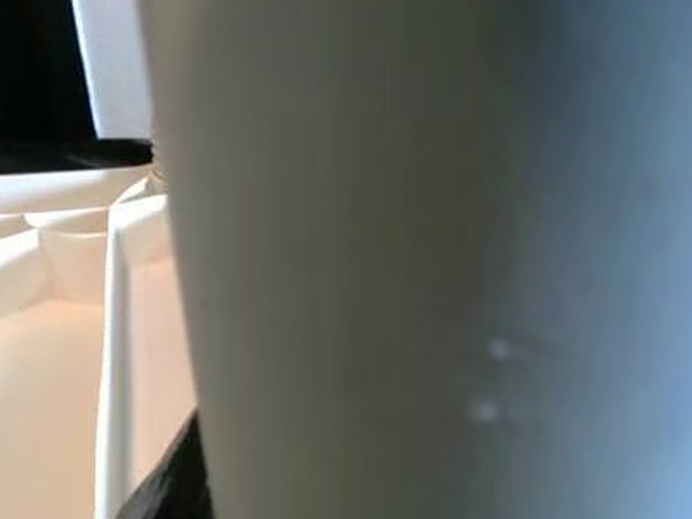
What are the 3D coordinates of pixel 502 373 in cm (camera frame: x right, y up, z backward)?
(1.1, -0.8, -4.8)

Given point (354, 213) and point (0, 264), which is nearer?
point (354, 213)

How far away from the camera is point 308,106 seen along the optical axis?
46 mm

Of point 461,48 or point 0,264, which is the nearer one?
point 461,48

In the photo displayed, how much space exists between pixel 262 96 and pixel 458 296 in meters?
0.02

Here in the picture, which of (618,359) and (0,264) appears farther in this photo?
(0,264)

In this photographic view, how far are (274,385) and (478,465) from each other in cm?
1.7

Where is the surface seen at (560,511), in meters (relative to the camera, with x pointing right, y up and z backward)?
(0.016, -0.019, -0.051)

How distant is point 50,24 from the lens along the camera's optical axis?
513 millimetres

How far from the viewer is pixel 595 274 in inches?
1.80

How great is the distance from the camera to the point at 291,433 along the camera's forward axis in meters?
0.05

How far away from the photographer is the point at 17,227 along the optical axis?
300mm

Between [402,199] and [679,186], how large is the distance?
1.8 centimetres

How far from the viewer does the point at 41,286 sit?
0.892ft

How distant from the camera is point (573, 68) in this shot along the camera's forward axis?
0.04 meters

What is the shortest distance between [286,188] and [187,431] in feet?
0.11

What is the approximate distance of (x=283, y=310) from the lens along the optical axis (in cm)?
5.2

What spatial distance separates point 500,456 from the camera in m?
0.05

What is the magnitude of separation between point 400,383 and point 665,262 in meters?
0.02

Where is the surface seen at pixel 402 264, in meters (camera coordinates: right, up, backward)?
(0.004, 0.000, -0.047)
